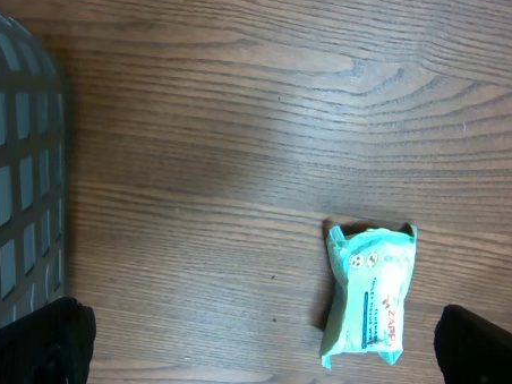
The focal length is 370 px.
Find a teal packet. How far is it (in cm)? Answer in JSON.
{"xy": [372, 291], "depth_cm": 29.4}
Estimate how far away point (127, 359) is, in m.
0.331
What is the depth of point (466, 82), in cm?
27.9
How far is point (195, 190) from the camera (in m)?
0.292
